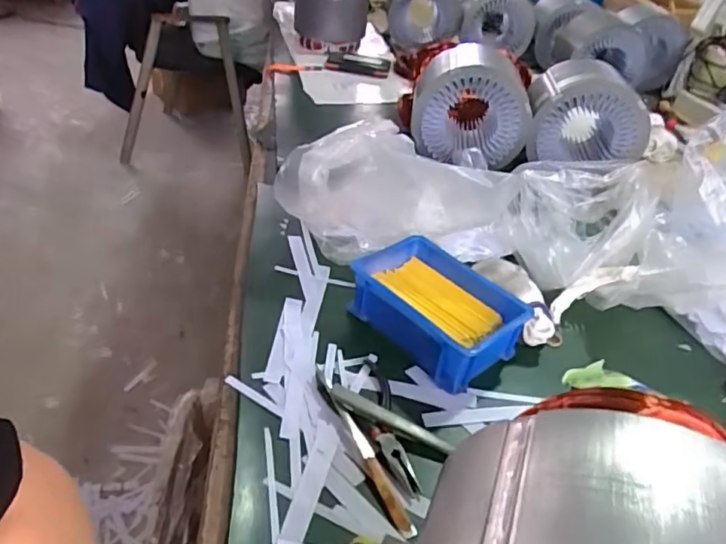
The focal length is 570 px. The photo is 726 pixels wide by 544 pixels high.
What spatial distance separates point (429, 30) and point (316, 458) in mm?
1290

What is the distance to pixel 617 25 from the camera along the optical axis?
1183mm

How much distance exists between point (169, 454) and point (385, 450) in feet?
2.375

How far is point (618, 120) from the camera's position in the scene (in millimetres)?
797

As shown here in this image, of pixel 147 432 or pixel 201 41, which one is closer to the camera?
pixel 147 432

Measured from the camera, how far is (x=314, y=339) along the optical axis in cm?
51.9

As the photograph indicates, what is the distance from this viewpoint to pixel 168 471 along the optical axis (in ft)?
3.278

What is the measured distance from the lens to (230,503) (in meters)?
0.389

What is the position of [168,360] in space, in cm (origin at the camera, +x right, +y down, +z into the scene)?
(-52.5, 23.8, 152.3)

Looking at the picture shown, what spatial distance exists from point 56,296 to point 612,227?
1873 millimetres

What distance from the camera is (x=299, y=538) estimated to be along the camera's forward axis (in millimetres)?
364

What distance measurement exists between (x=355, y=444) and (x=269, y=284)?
0.683ft

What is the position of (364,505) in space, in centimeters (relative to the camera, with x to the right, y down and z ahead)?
(0.1, 16.1, 39.2)

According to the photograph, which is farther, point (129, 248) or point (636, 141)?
point (129, 248)

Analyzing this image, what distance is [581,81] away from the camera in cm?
78.5

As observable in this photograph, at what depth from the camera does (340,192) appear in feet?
1.936

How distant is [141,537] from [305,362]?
2.899 ft

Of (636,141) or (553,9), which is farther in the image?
(553,9)

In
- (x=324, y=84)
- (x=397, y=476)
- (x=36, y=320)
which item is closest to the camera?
(x=397, y=476)

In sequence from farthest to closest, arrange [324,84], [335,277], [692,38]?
[692,38] → [324,84] → [335,277]

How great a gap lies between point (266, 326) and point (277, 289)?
52mm

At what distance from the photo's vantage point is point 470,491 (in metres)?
0.255

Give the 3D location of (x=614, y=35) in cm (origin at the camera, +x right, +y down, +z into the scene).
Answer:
(51.0, -47.9, 115.5)
